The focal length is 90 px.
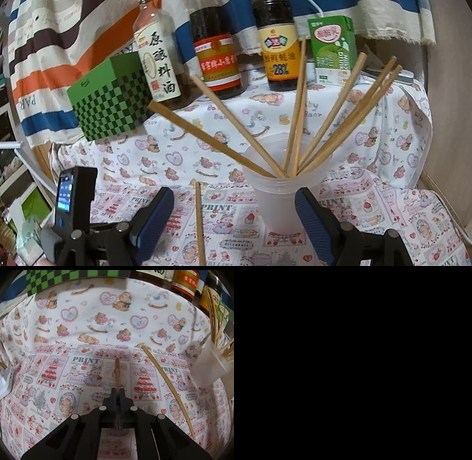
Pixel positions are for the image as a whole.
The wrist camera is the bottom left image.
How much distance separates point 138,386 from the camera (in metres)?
0.141

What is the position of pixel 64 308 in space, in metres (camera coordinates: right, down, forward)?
(-0.093, -0.106, 0.115)

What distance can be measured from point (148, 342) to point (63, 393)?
198 mm

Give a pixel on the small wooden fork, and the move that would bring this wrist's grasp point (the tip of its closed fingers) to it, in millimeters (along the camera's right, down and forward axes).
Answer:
(117, 370), offset (2, -29, 25)

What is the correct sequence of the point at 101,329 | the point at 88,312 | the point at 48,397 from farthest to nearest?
the point at 101,329, the point at 88,312, the point at 48,397

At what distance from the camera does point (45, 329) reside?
14.0 cm

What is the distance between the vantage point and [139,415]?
6.8cm

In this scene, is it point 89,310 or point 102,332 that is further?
point 102,332

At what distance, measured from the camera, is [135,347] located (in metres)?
0.200

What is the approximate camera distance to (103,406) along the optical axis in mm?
79

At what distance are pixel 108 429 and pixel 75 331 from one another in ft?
0.597

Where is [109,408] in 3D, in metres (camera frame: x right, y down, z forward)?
(-0.007, 0.039, 0.079)

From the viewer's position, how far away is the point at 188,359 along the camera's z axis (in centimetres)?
20.8

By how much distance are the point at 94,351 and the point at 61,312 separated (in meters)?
0.108

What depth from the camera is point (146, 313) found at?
13.5cm

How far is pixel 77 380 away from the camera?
13.5 cm

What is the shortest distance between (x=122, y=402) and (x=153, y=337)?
0.510ft

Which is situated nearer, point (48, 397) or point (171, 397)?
point (48, 397)
